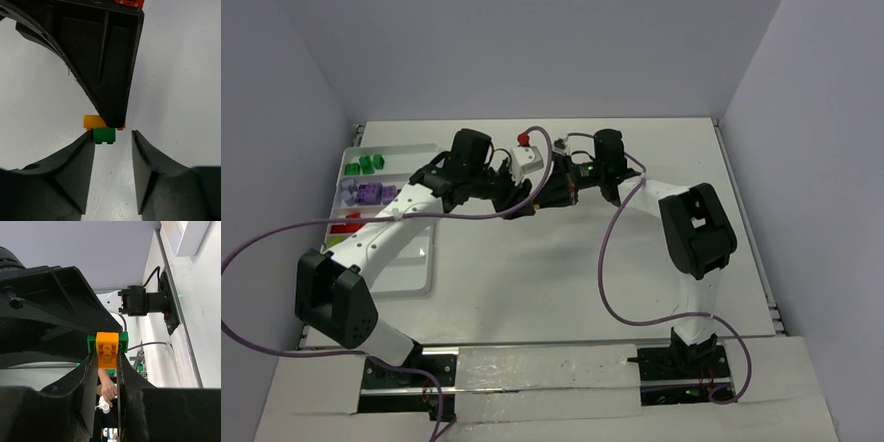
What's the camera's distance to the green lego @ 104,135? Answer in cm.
Roughly 14.1 cm.

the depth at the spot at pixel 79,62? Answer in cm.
Roughly 12.8 cm.

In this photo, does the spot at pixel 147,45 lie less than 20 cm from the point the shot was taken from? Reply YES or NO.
NO.

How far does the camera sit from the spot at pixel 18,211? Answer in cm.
Roughly 4.8 cm.

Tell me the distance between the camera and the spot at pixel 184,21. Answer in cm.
Roughly 36.7 cm.

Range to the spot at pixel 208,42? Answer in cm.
Roughly 36.5 cm.

